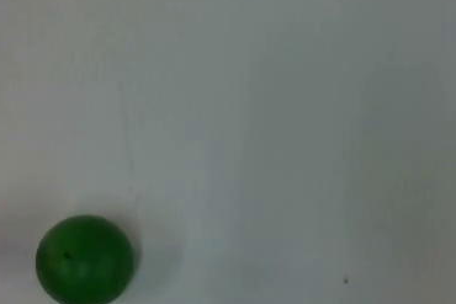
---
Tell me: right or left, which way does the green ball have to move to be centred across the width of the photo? Right.
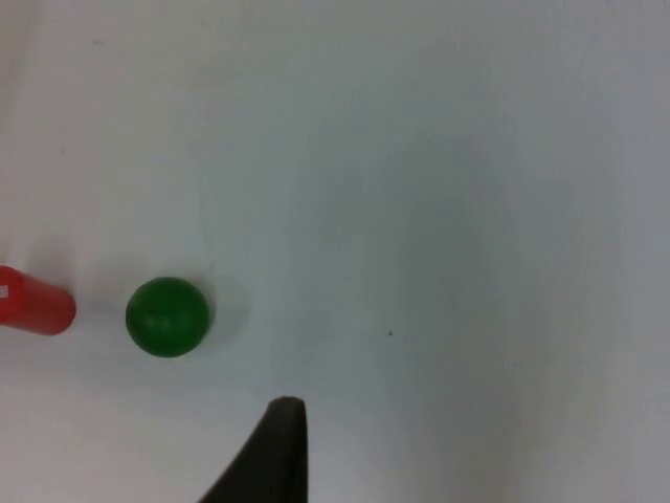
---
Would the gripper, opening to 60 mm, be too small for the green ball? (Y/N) N.
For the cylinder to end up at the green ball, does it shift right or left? Right.
